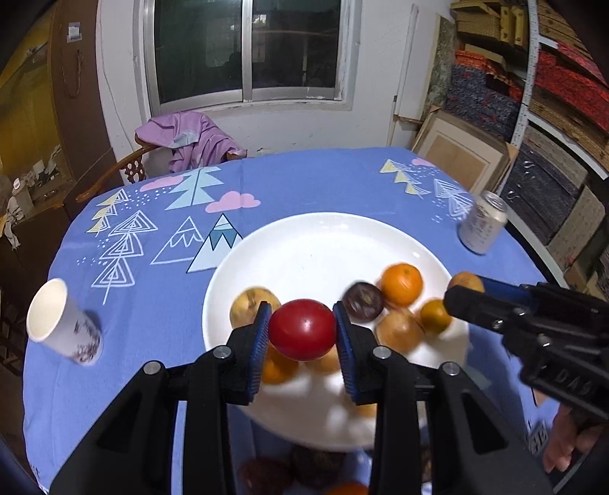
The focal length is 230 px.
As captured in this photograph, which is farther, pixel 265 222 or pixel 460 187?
pixel 460 187

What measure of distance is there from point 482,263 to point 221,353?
385 mm

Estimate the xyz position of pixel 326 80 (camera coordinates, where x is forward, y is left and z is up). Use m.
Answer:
(1.111, -0.152, 1.003)

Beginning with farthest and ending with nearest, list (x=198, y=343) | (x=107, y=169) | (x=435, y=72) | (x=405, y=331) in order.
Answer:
(x=435, y=72)
(x=107, y=169)
(x=198, y=343)
(x=405, y=331)

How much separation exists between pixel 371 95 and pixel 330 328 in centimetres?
144.0

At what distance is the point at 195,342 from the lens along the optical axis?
0.661ft

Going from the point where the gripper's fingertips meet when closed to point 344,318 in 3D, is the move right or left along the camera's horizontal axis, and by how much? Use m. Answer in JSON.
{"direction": "right", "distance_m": 0.020}

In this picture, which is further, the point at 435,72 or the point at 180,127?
the point at 435,72

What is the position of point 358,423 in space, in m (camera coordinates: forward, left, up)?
(0.142, -0.045, -0.134)

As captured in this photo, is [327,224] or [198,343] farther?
[327,224]

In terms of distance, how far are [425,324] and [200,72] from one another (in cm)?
143.5

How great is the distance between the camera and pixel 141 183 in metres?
0.401

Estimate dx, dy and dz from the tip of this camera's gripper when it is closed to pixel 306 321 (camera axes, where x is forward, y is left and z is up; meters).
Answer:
(-0.033, -0.003, 0.005)

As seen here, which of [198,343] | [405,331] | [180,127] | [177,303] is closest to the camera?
[405,331]

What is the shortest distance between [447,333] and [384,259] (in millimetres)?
119

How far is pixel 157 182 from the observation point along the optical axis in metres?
0.397

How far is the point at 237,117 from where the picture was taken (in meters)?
1.073

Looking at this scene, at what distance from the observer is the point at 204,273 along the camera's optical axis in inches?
10.32

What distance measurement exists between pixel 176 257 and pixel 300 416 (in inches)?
9.46

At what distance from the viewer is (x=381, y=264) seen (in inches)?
10.70

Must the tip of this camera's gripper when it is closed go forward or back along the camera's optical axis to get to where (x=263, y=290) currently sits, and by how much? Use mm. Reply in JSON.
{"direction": "forward", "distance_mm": 65}

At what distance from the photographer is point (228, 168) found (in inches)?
16.80

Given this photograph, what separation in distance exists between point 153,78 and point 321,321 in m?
1.456

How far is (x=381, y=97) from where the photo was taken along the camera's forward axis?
1124 mm

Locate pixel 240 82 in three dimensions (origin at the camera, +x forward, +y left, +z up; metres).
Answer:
(1.016, 0.332, 0.931)

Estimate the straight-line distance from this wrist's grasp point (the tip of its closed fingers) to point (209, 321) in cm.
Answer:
9.7

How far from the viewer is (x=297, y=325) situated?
0.097m
